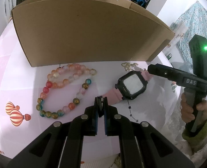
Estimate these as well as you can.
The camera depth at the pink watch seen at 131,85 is 5 inches.
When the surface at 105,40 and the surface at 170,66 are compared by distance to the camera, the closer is the surface at 105,40.
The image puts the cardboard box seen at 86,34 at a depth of 4 inches.
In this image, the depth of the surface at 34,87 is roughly 4 inches.
